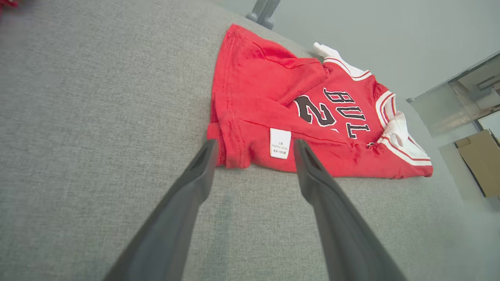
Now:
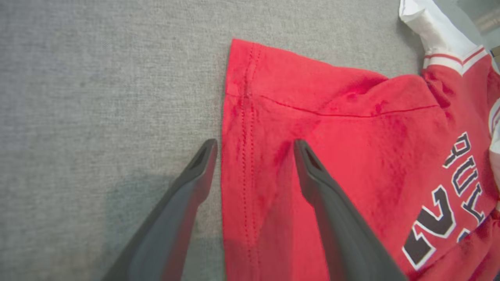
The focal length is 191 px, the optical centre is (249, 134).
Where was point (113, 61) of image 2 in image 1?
[192, 84]
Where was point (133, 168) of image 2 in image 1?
[192, 130]
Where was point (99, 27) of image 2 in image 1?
[187, 69]
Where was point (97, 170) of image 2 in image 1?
[177, 126]
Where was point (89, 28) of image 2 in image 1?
[184, 69]
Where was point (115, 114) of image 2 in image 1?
[189, 106]
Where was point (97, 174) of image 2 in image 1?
[176, 127]
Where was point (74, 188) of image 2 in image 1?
[165, 130]
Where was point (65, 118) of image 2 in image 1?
[167, 101]
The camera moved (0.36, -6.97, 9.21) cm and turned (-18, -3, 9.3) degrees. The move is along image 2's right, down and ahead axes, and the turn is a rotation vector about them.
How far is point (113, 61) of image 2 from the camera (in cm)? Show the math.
Match in image 1: (192, 84)
Lens distortion: small
Corrected for the turn = (192, 84) rotated by (18, 3, -9.3) degrees = (182, 24)
Shift in x = 182 - 113 = 69 px
Pixels from centre = 182 - 249 = -67 px
Depth = (focal length · move right - pixels from centre · move ahead) / shift = (191 · 0.36 - (-67) · 9.21) / 69 = (68.76 - (-617.07)) / 69 = 685.83 / 69 = 9.9 cm
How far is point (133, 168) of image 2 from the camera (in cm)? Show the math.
Match in image 1: (192, 130)
Lens distortion: small
Corrected for the turn = (192, 130) rotated by (18, 3, -9.3) degrees = (195, 77)
Shift in y = 77 - 168 = -91 px
Pixels from centre = 77 - 134 = -57 px
Depth = (focal length · move down - pixels from centre · move ahead) / shift = (191 · (-6.97) - (-57) · 9.21) / (-91) = (-1331.27 - (-524.97)) / (-91) = -806.3 / (-91) = 8.9 cm
